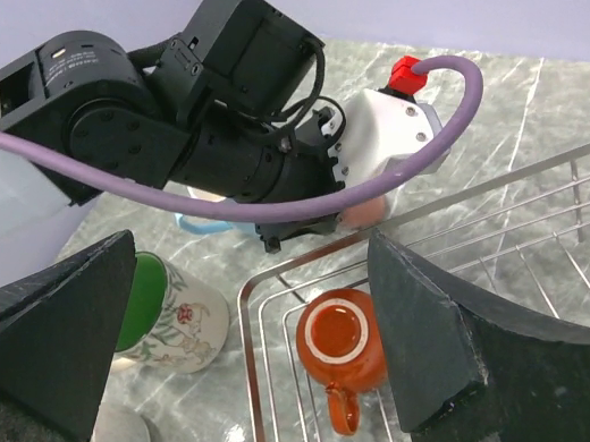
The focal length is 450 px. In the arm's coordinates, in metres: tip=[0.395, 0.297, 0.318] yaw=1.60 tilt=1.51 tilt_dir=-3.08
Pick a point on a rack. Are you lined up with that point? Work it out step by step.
Rack: at (544, 251)
Where the gripper would land, going straight down: (438, 401)
Gap right in the picture ~ 0.112 m
Gap up in the picture ~ 0.110 m
Picture right, in the arm's axes = (cos(yaw), sin(yaw)) = (cos(1.60), sin(1.60)) = (-0.029, 1.000)
Picture up, in the arm's axes = (-sin(yaw), cos(yaw)) = (-1.000, -0.029)
Move = gap right * picture right + gap up * picture up = 0.112 * (-0.029, 1.000) + 0.110 * (-1.000, -0.029) = (-0.113, 0.109) m
Goal = tip + move = (0.395, 0.297) + (-0.113, 0.109) = (0.282, 0.406) m
Distance to move = sqrt((-0.113)**2 + 0.109**2) = 0.157 m
Lined up (within 0.02 m)? 0.157 >= 0.02, so no
